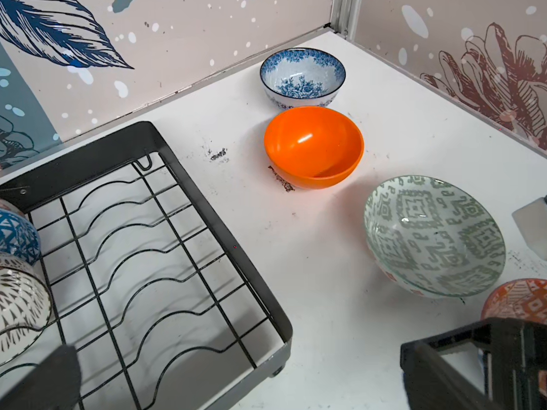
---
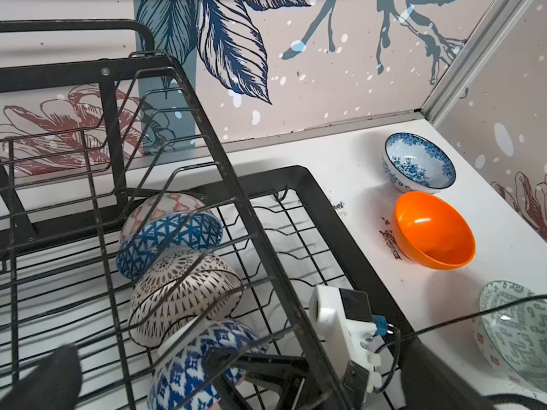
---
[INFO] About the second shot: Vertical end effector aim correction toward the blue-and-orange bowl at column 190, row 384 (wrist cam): down
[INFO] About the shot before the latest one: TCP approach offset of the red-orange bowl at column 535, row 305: 13 cm
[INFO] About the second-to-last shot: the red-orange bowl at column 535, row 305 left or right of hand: right
